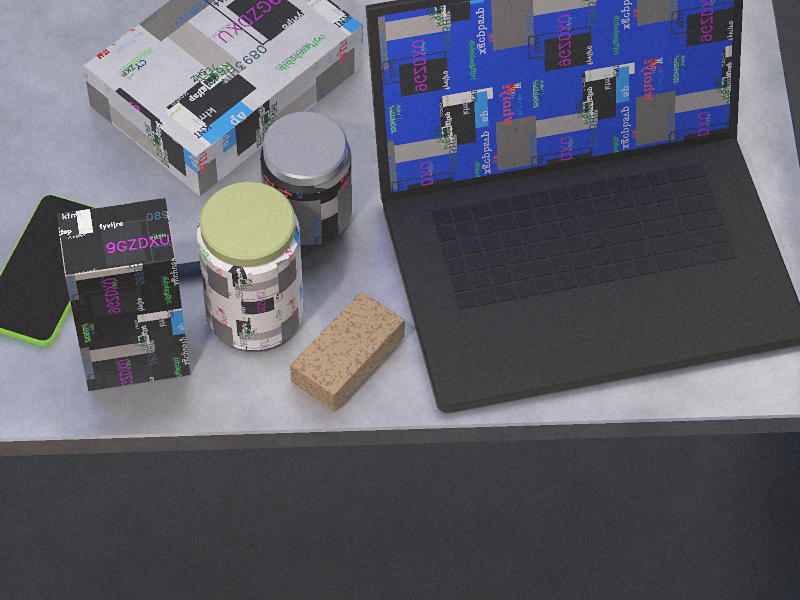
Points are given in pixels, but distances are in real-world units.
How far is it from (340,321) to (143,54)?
33.8 centimetres

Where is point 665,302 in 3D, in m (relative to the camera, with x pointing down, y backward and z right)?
(0.002, -2.101, 0.242)

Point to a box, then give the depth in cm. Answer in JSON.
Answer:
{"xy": [347, 351], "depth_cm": 204.8}

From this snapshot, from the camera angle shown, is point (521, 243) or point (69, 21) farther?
point (69, 21)

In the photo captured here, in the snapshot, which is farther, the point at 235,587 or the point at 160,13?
the point at 235,587

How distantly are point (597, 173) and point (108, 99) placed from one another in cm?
46.8

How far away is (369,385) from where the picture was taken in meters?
2.064

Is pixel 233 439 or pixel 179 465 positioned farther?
pixel 179 465

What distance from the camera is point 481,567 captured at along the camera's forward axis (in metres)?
2.648

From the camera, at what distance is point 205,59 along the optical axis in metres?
2.184

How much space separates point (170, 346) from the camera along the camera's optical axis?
2.022 metres

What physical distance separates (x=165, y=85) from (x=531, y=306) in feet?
1.326

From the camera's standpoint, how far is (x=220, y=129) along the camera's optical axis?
2139mm

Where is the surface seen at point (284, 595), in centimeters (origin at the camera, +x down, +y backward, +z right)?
(33.6, -262.7, -13.1)

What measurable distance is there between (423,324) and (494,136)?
0.636 ft

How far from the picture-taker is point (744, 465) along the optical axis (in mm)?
2725

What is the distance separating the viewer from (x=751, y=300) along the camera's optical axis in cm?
210.3

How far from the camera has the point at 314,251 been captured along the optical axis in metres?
2.142
